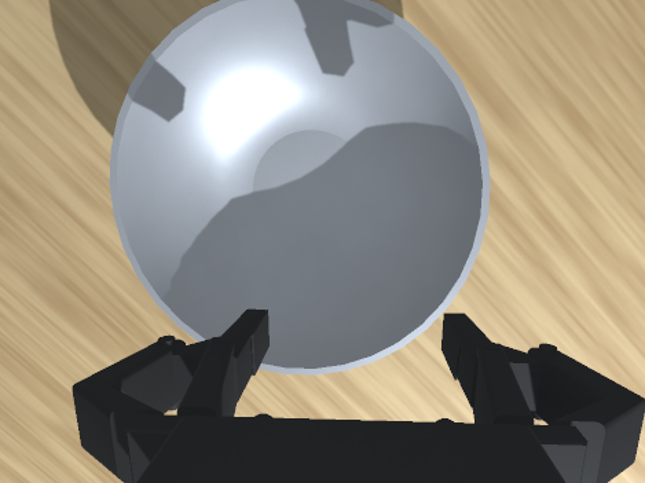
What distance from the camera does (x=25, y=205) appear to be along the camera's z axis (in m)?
0.249

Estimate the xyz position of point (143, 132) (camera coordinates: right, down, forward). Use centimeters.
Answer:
(-7.4, -4.5, 19.1)

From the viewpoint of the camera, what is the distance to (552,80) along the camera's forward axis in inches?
8.22

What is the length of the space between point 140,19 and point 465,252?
0.191 meters

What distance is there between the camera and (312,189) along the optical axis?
8.89 inches

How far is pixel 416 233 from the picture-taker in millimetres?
210

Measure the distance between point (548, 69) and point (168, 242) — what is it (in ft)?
0.643

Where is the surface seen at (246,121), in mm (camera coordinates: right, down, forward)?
(-36, -57, 219)

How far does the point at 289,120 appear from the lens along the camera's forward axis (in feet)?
0.724

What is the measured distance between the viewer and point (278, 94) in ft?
0.700

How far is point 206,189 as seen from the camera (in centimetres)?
22.2

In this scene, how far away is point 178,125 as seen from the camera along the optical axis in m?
0.203

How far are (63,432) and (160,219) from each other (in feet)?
0.557
